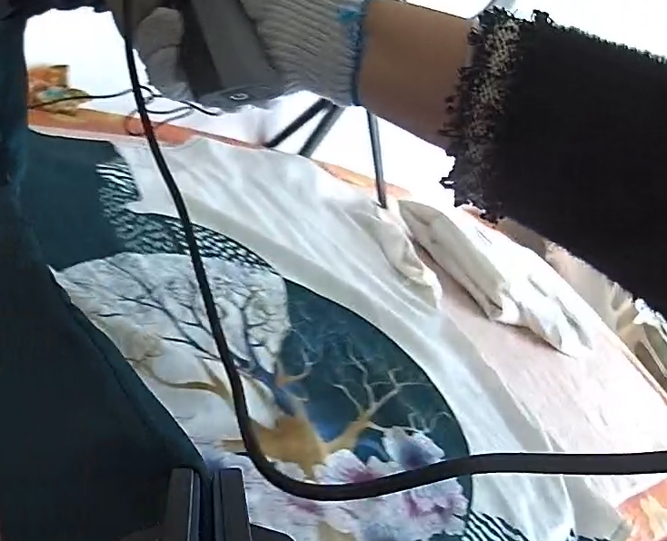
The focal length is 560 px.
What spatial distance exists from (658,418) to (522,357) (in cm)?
26.9

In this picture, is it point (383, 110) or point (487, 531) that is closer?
point (383, 110)

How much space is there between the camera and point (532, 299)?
1.953 feet

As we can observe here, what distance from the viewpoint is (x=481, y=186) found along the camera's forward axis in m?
0.233

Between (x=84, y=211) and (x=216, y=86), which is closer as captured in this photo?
(x=216, y=86)

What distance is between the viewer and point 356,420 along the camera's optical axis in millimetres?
315

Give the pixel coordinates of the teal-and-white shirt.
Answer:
(70, 373)

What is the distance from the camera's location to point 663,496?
1.479ft

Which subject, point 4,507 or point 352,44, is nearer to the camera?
point 4,507

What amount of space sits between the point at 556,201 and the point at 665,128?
0.057 m

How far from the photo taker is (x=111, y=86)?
2.023 feet

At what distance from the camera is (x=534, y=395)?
1.549 feet

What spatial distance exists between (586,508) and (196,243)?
13.83 inches

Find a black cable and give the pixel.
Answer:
(217, 317)

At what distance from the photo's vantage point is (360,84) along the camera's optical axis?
24.4cm

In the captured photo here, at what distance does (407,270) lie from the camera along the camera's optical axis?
53.4 cm

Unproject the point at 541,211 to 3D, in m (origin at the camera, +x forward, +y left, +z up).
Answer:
(0.224, -0.088, 0.026)

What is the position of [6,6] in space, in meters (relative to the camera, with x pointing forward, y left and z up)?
(0.300, 0.205, 0.188)

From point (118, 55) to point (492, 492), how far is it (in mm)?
596
